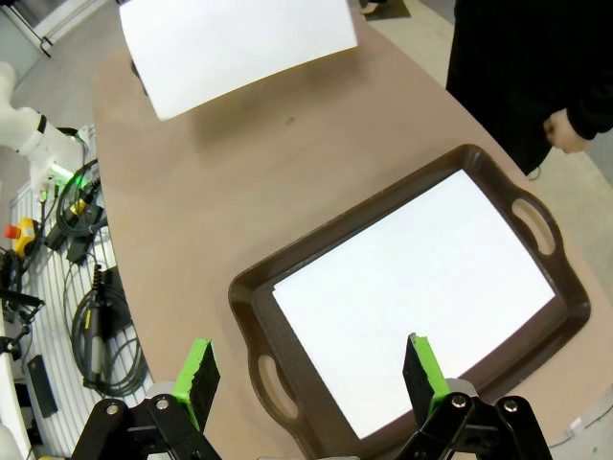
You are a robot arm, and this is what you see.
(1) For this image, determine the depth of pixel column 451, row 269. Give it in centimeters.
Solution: 40cm or so.
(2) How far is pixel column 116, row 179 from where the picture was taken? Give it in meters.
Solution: Estimated at 0.57m.
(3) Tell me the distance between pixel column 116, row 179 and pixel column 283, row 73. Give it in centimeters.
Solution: They're about 36cm apart.
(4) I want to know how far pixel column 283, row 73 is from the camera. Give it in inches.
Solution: 22in or so.
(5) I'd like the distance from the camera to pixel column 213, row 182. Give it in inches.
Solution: 20in.
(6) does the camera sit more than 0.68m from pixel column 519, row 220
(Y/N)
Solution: N
